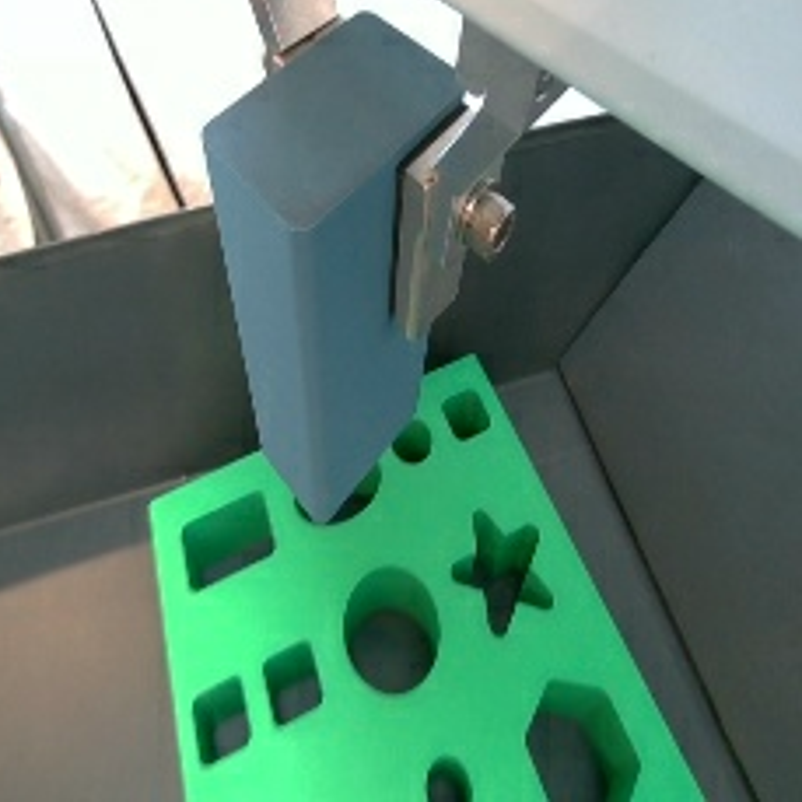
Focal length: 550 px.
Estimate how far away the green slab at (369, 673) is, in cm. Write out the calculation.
True size ≈ 22.7 cm
Edges: (184, 757), (587, 576)
Apparent size = √((587 − 184)² + (757 − 576)²) = 442 px
Depth = focal length × true size / apparent size = 550 × 22.7 / 442 = 28.2 cm
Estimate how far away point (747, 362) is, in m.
0.324
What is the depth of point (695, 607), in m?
0.325
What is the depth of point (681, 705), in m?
0.316
